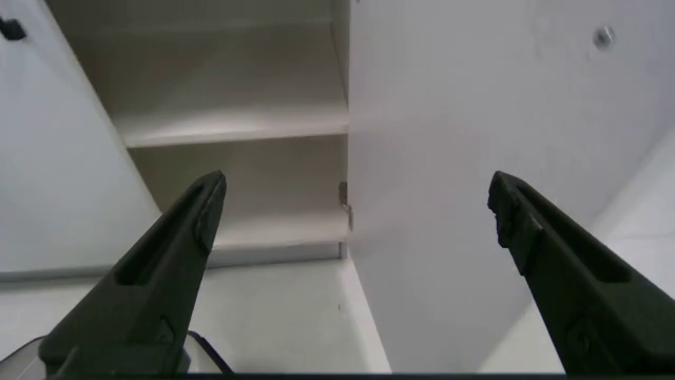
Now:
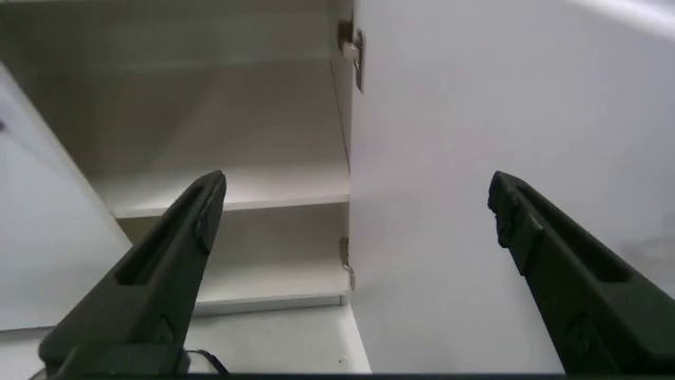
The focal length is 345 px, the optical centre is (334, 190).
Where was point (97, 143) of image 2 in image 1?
[110, 89]
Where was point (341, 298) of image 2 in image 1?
[340, 245]
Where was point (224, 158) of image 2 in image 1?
[228, 98]
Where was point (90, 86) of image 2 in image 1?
[102, 45]
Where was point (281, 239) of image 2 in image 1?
[282, 192]
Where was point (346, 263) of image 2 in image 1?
[344, 203]
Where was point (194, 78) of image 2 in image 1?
[201, 38]
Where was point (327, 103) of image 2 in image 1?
[326, 56]
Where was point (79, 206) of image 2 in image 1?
[95, 129]
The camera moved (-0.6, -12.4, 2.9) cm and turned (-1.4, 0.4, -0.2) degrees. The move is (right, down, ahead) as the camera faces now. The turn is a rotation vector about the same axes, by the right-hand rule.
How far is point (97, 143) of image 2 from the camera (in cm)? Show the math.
Same point in image 1: (110, 89)
Lens distortion: small
With the camera's turn undone = (110, 89) rotated by (1.4, -0.4, 0.2) degrees = (105, 78)
Disparity in y = 78 - 143 = -65 px
Pixels from centre = 78 - 190 = -112 px
Depth = (focal length × move down - pixels from centre × move ahead) / disparity = (345 × (-12.4) - (-112) × 2.9) / (-65) = (-4278 - (-324.8)) / (-65) = -3953.2 / (-65) = 60.8 cm
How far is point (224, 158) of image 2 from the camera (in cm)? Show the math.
Same point in image 1: (228, 98)
Lens distortion: small
With the camera's turn undone = (228, 98) rotated by (1.4, -0.4, 0.2) degrees = (225, 88)
Disparity in y = 88 - 158 = -70 px
Pixels from centre = 88 - 190 = -102 px
Depth = (focal length × move down - pixels from centre × move ahead) / disparity = (345 × (-12.4) - (-102) × 2.9) / (-70) = (-4278 - (-295.8)) / (-70) = -3982.2 / (-70) = 56.9 cm
